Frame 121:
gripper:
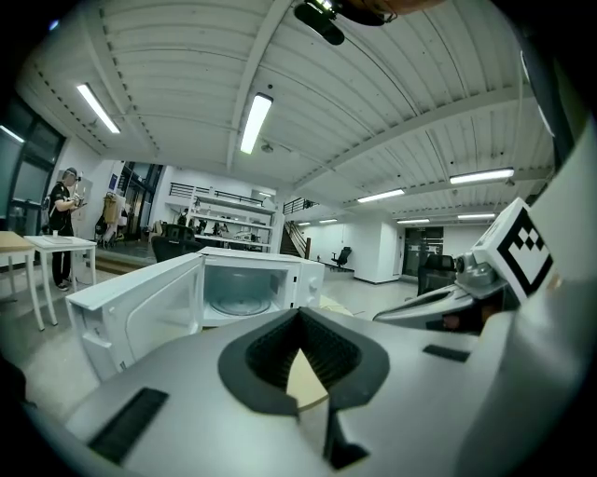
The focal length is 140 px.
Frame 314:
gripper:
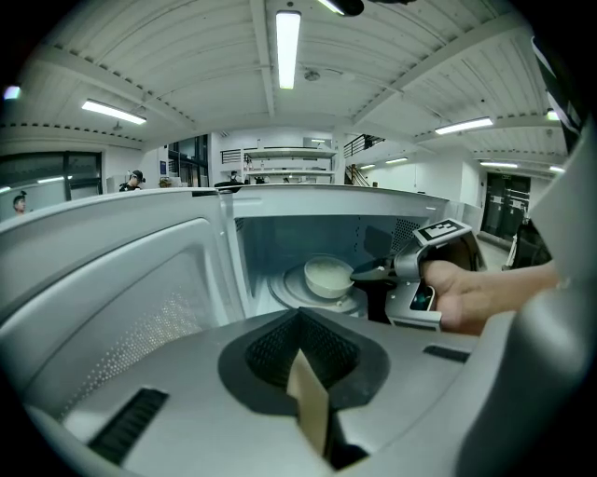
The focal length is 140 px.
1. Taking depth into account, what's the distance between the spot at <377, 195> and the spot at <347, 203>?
0.04 m
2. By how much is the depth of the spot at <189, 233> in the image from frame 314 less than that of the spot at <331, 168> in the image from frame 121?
2.63 m
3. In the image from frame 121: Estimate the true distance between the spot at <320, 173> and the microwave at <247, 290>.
3.08 m
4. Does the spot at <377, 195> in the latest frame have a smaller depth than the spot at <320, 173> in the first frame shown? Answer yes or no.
yes
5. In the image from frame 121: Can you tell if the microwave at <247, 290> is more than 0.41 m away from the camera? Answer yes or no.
yes
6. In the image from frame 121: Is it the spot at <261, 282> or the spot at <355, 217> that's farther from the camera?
the spot at <355, 217>
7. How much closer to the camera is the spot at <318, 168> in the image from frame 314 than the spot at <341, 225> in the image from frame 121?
2.47 m
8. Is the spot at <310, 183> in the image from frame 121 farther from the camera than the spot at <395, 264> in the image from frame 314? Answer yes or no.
yes
